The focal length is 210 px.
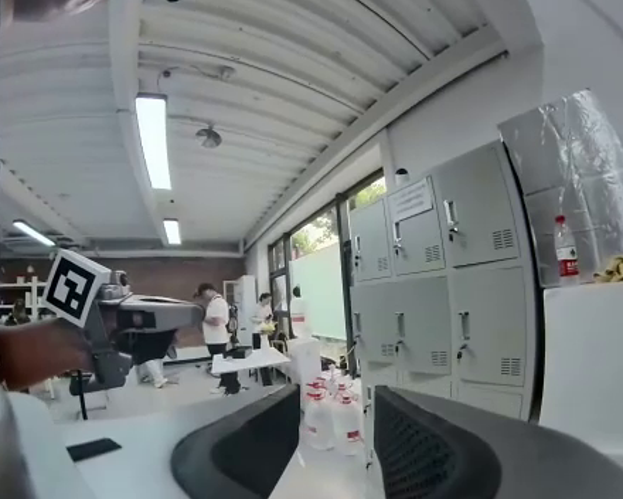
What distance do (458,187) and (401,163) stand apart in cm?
92.1

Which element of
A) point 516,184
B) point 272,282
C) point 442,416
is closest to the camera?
point 442,416

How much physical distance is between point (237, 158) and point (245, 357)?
2195mm

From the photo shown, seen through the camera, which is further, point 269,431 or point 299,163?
point 299,163

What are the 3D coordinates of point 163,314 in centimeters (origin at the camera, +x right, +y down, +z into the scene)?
(-18.4, 7.3, 23.1)

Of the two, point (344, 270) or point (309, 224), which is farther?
point (309, 224)

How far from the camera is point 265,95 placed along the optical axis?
159.5cm

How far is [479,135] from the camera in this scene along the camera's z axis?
1013 millimetres

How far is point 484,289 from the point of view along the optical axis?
0.61 m

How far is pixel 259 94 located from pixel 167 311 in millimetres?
1903

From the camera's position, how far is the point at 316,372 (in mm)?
2184

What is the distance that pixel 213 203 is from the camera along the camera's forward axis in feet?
11.03

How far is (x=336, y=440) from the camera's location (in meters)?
1.32

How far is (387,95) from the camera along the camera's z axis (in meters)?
1.55

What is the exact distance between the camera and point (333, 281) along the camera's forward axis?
108.58 inches

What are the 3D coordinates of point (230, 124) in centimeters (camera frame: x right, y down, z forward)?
(-76.3, -117.4, 186.2)

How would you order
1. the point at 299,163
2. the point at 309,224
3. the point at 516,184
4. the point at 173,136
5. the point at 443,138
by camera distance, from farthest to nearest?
1. the point at 309,224
2. the point at 299,163
3. the point at 173,136
4. the point at 443,138
5. the point at 516,184

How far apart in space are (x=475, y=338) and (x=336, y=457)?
152.3 centimetres

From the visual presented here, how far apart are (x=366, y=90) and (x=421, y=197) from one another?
1276mm

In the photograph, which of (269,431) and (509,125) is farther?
(509,125)

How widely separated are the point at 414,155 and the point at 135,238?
5466 millimetres

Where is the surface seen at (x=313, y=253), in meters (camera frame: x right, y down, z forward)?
(0.030, 0.051, 3.250)

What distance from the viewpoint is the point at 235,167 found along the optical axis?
2553 millimetres
